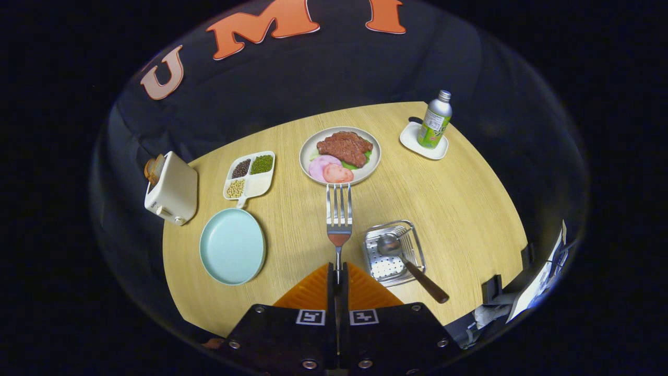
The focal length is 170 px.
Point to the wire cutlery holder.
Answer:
(379,267)

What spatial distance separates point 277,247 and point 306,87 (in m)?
0.591

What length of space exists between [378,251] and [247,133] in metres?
0.733

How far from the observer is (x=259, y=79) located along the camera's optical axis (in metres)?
0.404

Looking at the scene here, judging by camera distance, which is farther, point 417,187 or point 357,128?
point 357,128

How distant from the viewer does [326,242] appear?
12.56 inches

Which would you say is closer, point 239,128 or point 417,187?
point 417,187

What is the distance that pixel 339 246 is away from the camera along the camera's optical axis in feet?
0.475

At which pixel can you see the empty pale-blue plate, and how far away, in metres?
[232, 246], 0.318 metres

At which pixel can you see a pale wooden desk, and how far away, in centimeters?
[459, 209], 31.3 centimeters

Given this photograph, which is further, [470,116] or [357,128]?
[470,116]

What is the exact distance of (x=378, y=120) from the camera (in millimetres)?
481

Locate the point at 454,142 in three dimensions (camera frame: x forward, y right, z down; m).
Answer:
(0.408, 0.349, -0.179)

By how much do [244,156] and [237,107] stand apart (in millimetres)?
272

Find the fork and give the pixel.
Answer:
[340,219]

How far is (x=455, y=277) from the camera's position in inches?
9.58

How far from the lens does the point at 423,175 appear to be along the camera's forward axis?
36.2cm

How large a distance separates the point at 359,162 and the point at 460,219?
0.900 ft

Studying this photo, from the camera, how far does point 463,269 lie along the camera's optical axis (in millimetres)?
248

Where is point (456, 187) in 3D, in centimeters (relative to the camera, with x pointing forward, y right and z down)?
(33.8, 28.0, -1.9)

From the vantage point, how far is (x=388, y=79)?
19.64 inches
